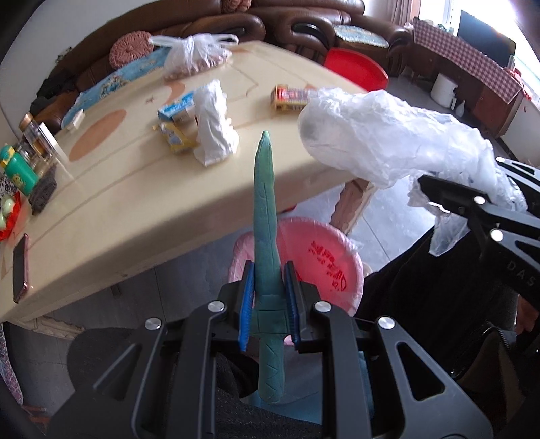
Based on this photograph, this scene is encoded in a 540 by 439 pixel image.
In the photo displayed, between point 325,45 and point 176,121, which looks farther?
point 325,45

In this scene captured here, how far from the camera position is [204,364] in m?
0.049

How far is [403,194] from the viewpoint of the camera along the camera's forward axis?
775mm

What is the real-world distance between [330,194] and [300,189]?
53.5cm

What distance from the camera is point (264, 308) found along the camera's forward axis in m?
0.106

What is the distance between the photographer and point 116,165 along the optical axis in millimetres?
285

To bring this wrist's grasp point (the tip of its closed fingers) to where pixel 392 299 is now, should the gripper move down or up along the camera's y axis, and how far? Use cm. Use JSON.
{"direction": "down", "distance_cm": 10.3}

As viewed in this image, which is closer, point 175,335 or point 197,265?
point 175,335

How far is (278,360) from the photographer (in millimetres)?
95

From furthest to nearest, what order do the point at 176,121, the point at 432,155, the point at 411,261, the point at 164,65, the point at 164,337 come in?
the point at 164,65
the point at 176,121
the point at 411,261
the point at 432,155
the point at 164,337

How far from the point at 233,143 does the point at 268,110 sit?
0.117 meters

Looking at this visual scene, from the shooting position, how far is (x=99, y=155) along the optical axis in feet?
1.025

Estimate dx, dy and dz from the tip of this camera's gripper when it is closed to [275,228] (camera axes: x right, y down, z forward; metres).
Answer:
(0.004, -0.028, 0.000)

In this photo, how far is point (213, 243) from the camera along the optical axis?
0.718 meters

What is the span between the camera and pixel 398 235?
2.247 ft

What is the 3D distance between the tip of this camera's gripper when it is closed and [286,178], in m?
0.153

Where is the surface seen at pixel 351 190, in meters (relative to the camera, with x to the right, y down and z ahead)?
(0.201, -0.067, 0.486)

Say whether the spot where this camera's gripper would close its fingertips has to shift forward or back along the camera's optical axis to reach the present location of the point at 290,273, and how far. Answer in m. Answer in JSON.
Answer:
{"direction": "back", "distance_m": 0.025}

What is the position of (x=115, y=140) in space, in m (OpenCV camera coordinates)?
(-0.330, -0.164, 0.330)

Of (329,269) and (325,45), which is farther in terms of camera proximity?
(325,45)

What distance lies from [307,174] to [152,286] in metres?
0.676

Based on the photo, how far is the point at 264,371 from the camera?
9.2cm

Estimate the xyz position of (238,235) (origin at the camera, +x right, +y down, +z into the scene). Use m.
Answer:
(-0.113, 0.063, 0.733)

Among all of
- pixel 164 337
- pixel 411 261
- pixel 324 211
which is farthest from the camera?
pixel 324 211

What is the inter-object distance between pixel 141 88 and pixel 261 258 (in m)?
0.706

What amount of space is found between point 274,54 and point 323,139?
1.990 ft

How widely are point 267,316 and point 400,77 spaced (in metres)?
2.600
